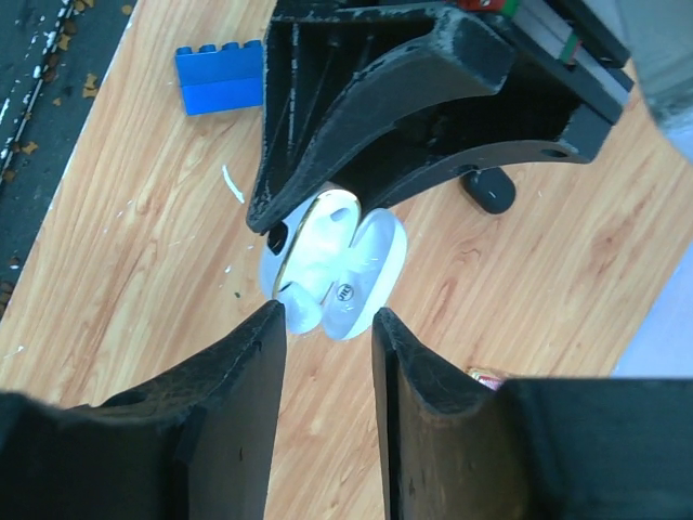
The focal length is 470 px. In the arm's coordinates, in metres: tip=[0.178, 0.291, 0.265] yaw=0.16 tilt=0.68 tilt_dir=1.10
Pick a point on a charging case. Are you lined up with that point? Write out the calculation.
Charging case: at (332, 255)
Where the gripper would land if lowered vertically: (299, 284)
Gap right in the image ≈ 0.014 m
Gap up in the image ≈ 0.009 m
Image right, in the arm's axes = (cos(yaw), sin(yaw)) = (cos(0.16), sin(0.16)) = (0.987, 0.159)
Image up, in the arm's axes = (-sin(yaw), cos(yaw)) = (-0.159, 0.987)
Move = gap right * image right + gap up * image up = 0.014 * (0.987, 0.159) + 0.009 * (-0.159, 0.987) = (0.012, 0.011) m
Goal = tip + move = (0.178, 0.291) + (0.012, 0.011) = (0.190, 0.302) m
Length of the move = sqrt(0.012^2 + 0.011^2) = 0.016 m
Lined up (within 0.02 m)? 0.016 < 0.02, so yes
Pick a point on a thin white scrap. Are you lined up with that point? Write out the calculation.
Thin white scrap: at (231, 184)
Where the gripper would land if lowered vertically: (299, 284)
Gap right in the image ≈ 0.020 m (measured in the arm's xy plane; from this camera angle, the point appears left of the landing spot)
Gap up in the image ≈ -0.001 m
Image right, in the arm's axes = (cos(yaw), sin(yaw)) = (cos(0.16), sin(0.16)) = (0.987, 0.159)
Image up, in the arm's axes = (-sin(yaw), cos(yaw)) = (-0.159, 0.987)
Move = gap right * image right + gap up * image up = 0.020 * (0.987, 0.159) + (-0.001) * (-0.159, 0.987) = (0.020, 0.002) m
Goal = tip + move = (0.178, 0.291) + (0.020, 0.002) = (0.198, 0.293) m
Length of the move = sqrt(0.020^2 + 0.002^2) = 0.02010 m
Lined up (within 0.02 m)? 0.02010 >= 0.02, so no
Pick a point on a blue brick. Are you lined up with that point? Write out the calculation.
Blue brick: at (221, 83)
Where the gripper would land if lowered vertically: (299, 284)
Gap right in the image ≈ 0.014 m (measured in the arm's xy plane; from this camera angle, the point appears left of the landing spot)
Gap up in the image ≈ 0.074 m
Image right, in the arm's axes = (cos(yaw), sin(yaw)) = (cos(0.16), sin(0.16)) = (0.987, 0.159)
Image up, in the arm's axes = (-sin(yaw), cos(yaw)) = (-0.159, 0.987)
Move = gap right * image right + gap up * image up = 0.014 * (0.987, 0.159) + 0.074 * (-0.159, 0.987) = (0.002, 0.075) m
Goal = tip + move = (0.178, 0.291) + (0.002, 0.075) = (0.180, 0.366) m
Length of the move = sqrt(0.002^2 + 0.075^2) = 0.075 m
Lined up (within 0.02 m)? 0.075 >= 0.02, so no
